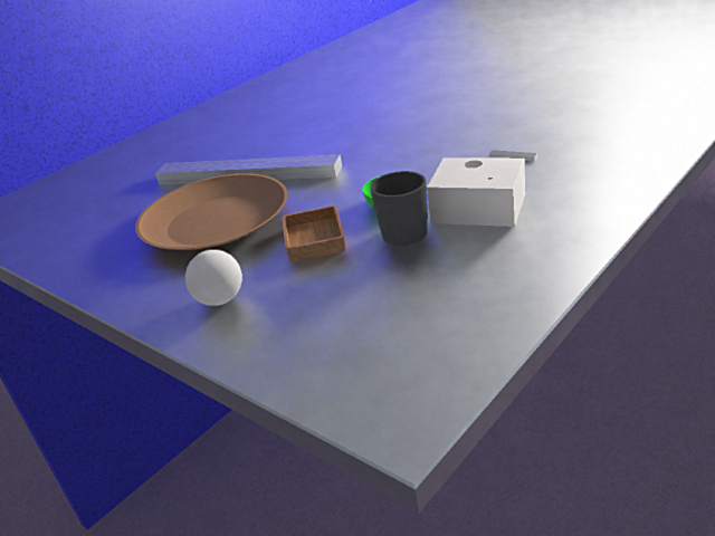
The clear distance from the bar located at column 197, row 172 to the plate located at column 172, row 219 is 0.7 in.
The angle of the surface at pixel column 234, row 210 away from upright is 90 degrees.
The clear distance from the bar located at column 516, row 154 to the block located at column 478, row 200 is 3.4 in.
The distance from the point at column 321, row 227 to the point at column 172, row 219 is 8.2 in.
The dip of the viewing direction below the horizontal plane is 32 degrees.
